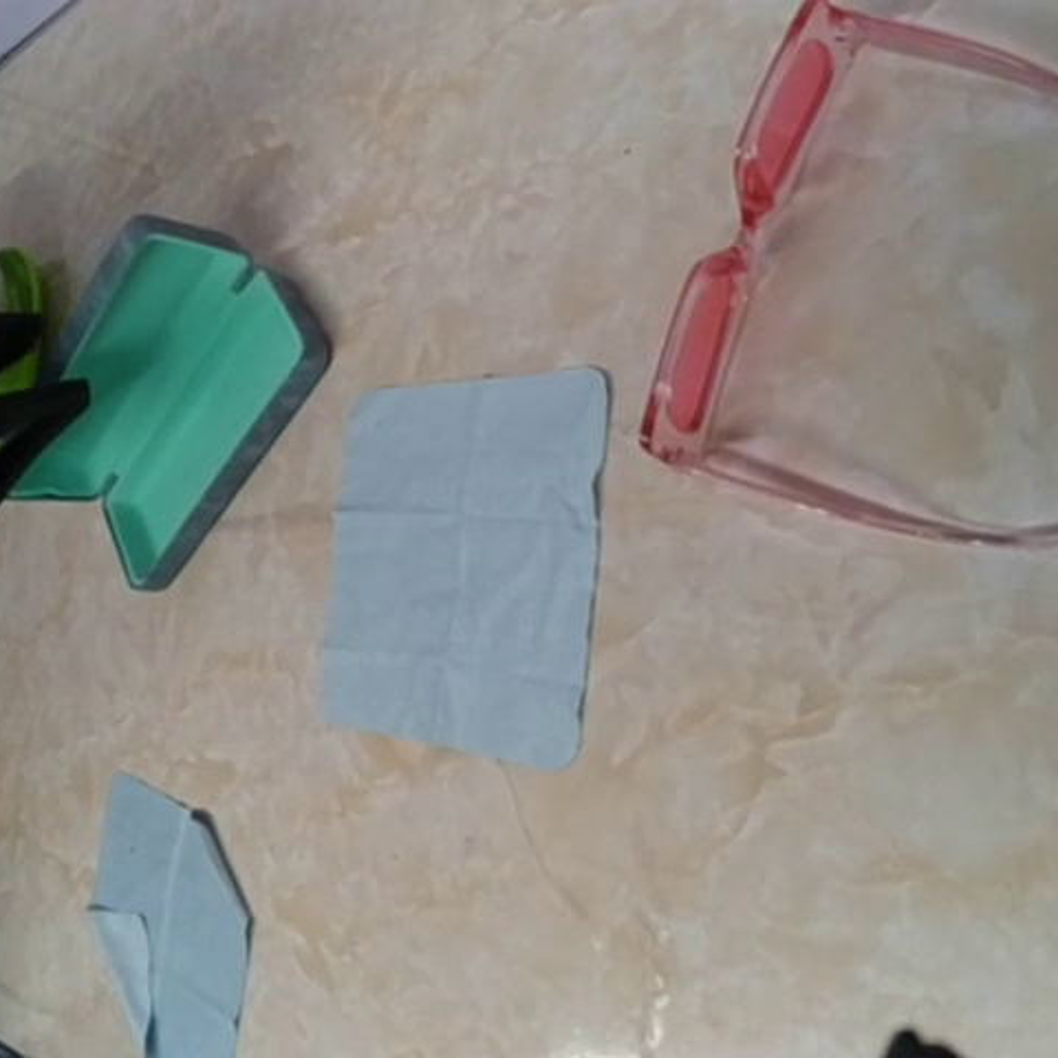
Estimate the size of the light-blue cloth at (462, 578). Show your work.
Actual size ~ 13.6 cm
Edge pixels: (447, 746), (481, 381)
Size in the image = sqrt((481 - 447)**2 + (746 - 381)**2) = 367 px
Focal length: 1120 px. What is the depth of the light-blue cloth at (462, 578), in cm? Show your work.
Depth = focal length * actual size / size in the image = 1120 * 13.6 / 367 = 41.5 cm
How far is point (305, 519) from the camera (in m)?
0.483
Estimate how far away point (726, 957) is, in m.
0.322
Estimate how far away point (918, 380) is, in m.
0.306
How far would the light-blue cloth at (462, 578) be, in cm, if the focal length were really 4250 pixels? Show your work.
Depth = focal length * actual size / size in the image = 4250 * 13.6 / 367 = 157.5 cm
